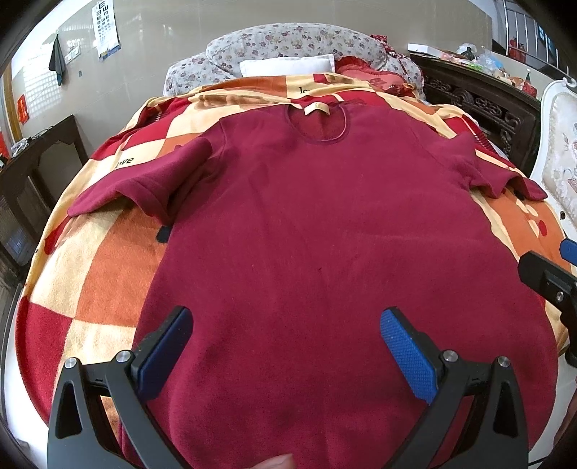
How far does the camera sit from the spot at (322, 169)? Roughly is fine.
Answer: approximately 25 cm
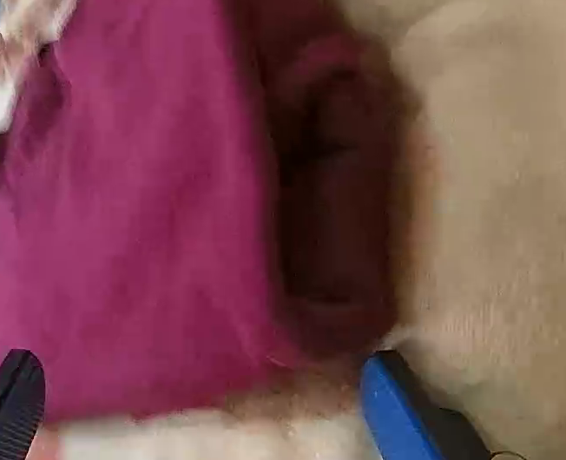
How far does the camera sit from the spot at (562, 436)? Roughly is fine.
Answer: approximately 8 cm
